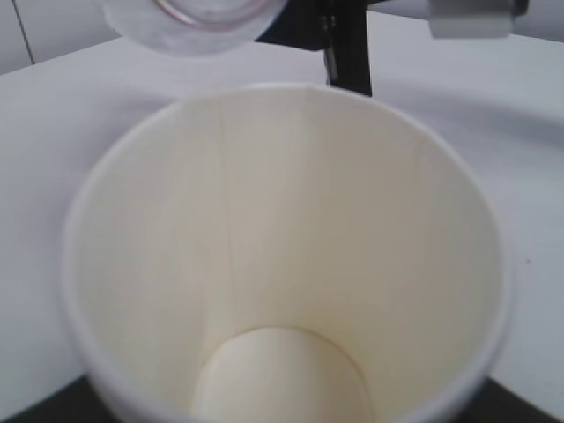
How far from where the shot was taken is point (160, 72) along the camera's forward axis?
15.54 inches

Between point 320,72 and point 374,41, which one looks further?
point 374,41

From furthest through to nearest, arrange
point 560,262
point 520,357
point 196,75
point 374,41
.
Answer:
point 374,41
point 196,75
point 560,262
point 520,357

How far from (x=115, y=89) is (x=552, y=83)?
383mm

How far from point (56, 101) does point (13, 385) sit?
24.6 centimetres

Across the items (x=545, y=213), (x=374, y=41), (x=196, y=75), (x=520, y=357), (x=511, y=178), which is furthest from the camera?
(x=374, y=41)

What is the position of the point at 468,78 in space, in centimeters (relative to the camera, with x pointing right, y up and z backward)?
(17.0, 10.8, -40.0)

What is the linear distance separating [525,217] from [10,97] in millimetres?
370

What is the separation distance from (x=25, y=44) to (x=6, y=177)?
227 millimetres

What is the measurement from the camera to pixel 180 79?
1.255ft

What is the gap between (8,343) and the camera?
16.3 cm

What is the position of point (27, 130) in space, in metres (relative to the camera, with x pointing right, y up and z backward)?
(-0.173, 0.045, -0.298)

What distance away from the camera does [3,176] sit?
0.830ft

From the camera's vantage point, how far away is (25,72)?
384mm

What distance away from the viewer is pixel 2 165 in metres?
0.263

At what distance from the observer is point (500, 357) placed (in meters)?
0.163

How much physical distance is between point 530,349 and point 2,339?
0.653ft

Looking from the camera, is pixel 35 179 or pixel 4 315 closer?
pixel 4 315

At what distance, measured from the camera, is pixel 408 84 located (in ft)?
1.268

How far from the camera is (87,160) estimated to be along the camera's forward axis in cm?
26.9

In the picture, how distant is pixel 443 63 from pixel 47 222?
37.9 centimetres

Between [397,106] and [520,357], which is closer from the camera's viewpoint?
[520,357]

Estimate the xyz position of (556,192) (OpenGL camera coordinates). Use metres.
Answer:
(0.157, 0.003, -0.251)
